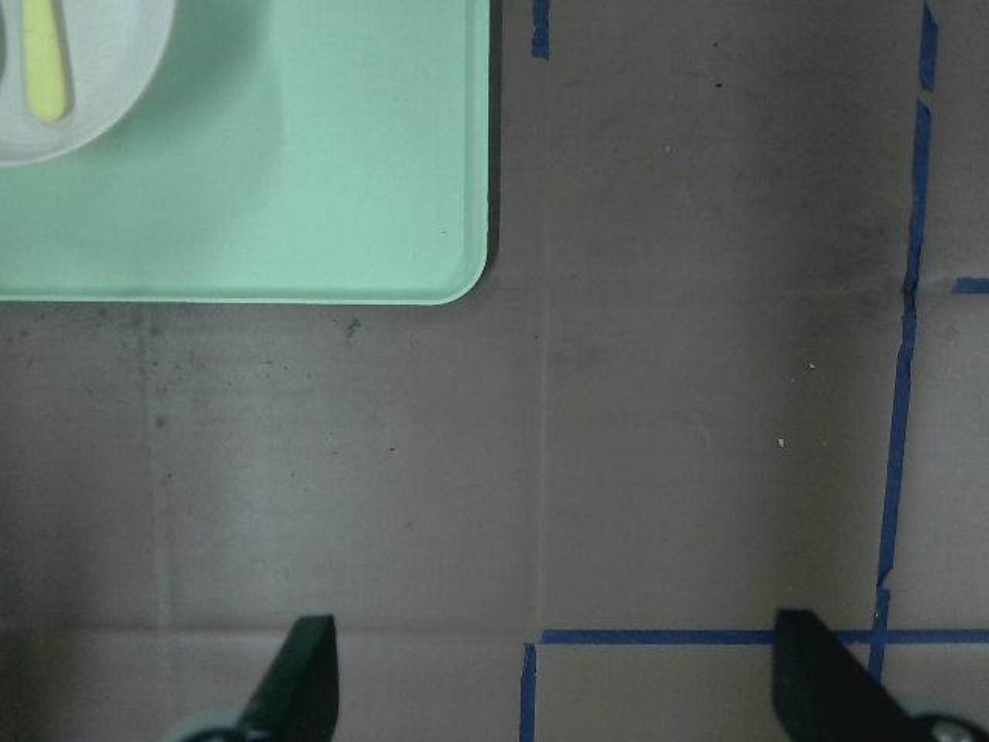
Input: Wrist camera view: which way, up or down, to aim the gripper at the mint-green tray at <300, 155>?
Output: up
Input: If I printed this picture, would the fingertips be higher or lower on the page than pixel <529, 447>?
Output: lower
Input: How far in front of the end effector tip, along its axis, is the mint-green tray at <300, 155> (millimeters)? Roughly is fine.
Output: 291 millimeters
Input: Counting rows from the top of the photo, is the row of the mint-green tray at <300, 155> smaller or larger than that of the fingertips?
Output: smaller
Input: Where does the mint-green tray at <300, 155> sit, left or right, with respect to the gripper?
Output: left
